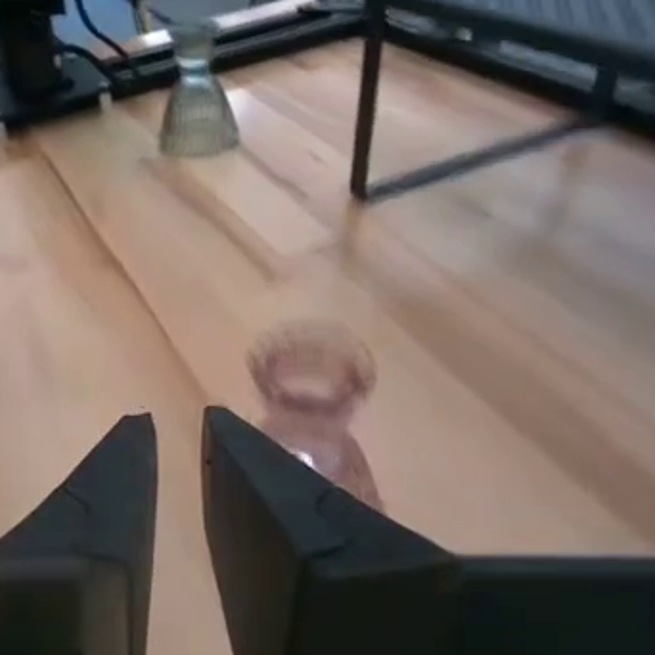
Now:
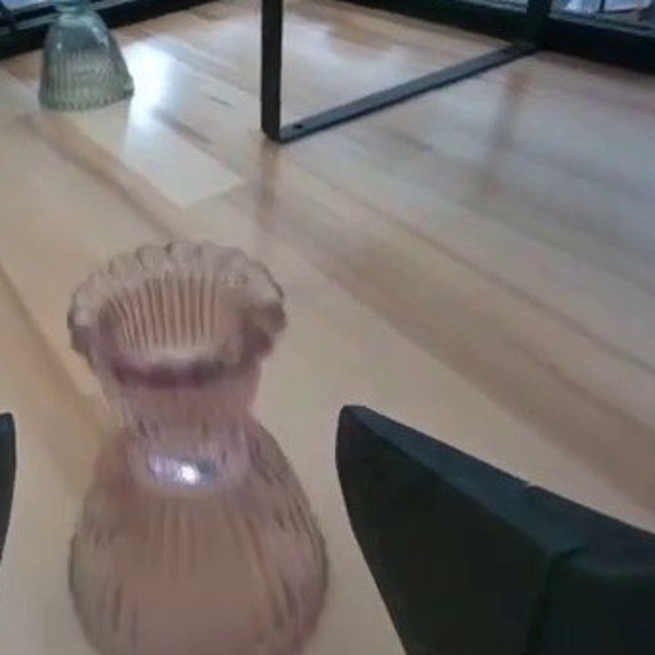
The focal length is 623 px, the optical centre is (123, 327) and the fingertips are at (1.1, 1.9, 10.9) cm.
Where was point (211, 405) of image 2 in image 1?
[325, 423]
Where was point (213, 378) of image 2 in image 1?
[329, 403]
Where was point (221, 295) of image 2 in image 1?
[332, 352]
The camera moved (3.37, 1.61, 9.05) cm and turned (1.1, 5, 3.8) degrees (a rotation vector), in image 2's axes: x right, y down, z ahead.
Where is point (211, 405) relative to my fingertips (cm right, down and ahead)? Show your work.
Match in image 1: (325, 423)
Lens distortion: small
Without the rotation = (325, 423) rotated by (-1.1, -5, -3.8) degrees = (273, 421)
Disparity in x = 273 − 211 = 62 px
Pixels from centre = 273 − 123 = 150 px
Depth = (focal length × move right − pixels from centre × move ahead) ÷ disparity = (623 × 3.37 − 150 × 9.05) ÷ 62 = (2099.51 − 1357.5) ÷ 62 = 742.01 ÷ 62 = 12.0 cm
Right of the camera = (x − centre x) × depth ÷ focal length = (211 − 123) × 12.0 ÷ 623 = 1.7 cm
Down from the camera = (y − centre y) × depth ÷ focal length = (405 − 327) × 12.0 ÷ 623 = 1.5 cm
From the fingertips = (right, down, depth) − fingertips = (1.7, 1.5, 12.0) − (1.1, 1.9, 10.9) = (0.6, -0.4, 1.1) cm
Would closing now pinch that exact spot? maybe
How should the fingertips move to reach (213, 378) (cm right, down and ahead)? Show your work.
Match in image 1: (329, 403)
Lens distortion: small
Without the rotation = (329, 403) rotated by (-1.1, -5, -3.8) degrees = (275, 401)
Disparity in x = 275 − 213 = 62 px
Pixels from centre = 275 − 123 = 152 px
Depth = (focal length × move right − pixels from centre × move ahead) ÷ disparity = (623 × 3.37 − 152 × 9.05) ÷ 62 = (2099.51 − 1375.6) ÷ 62 = 723.91 ÷ 62 = 11.7 cm
Right of the camera = (x − centre x) × depth ÷ focal length = (213 − 123) × 11.7 ÷ 623 = 1.7 cm
Down from the camera = (y − centre y) × depth ÷ focal length = (378 − 327) × 11.7 ÷ 623 = 1.0 cm
From the fingertips = (right, down, depth) − fingertips = (1.7, 1.0, 11.7) − (1.1, 1.9, 10.9) = (0.6, -0.9, 0.8) cm
Would closing now pinch that exact spot? maybe
